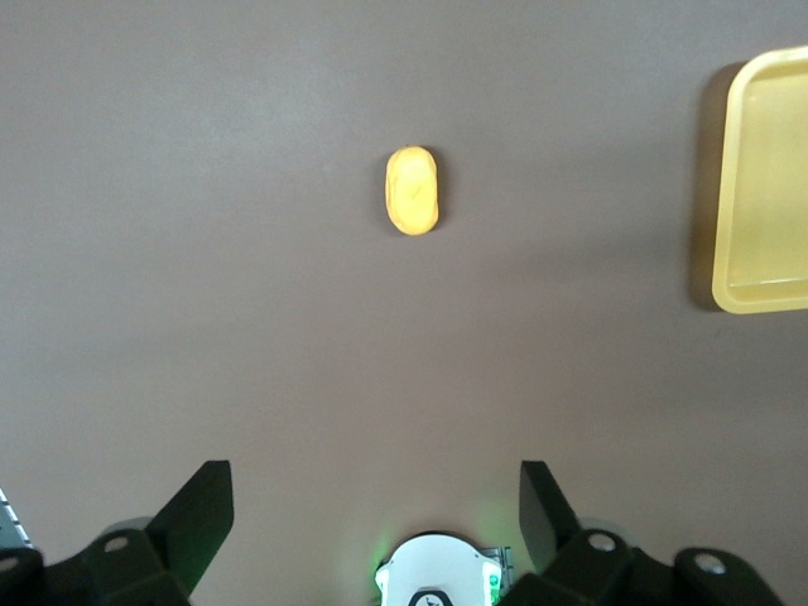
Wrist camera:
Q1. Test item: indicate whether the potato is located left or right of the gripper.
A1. right

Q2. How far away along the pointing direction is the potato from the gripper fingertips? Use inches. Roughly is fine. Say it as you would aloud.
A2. fourteen inches

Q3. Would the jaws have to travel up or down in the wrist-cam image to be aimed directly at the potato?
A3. up

